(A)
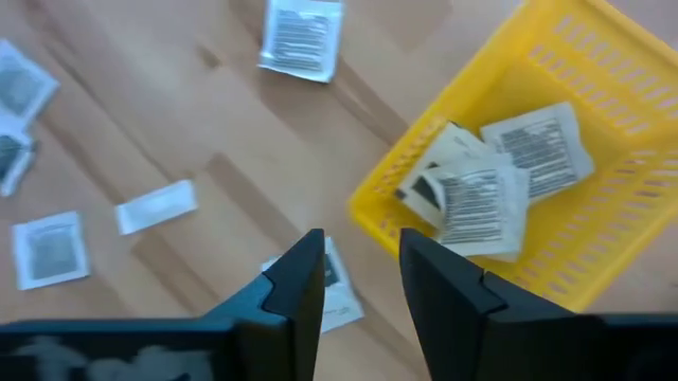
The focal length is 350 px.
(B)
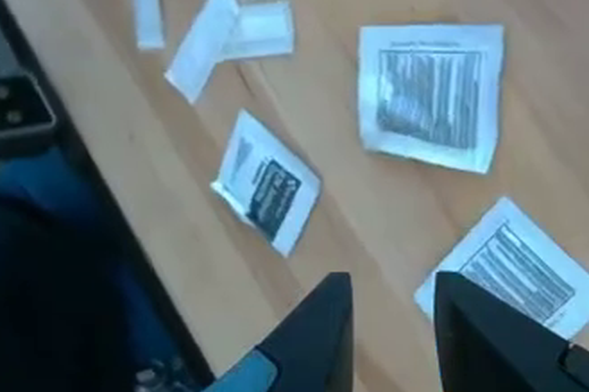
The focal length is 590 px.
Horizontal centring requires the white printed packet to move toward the left.
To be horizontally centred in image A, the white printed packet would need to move right.
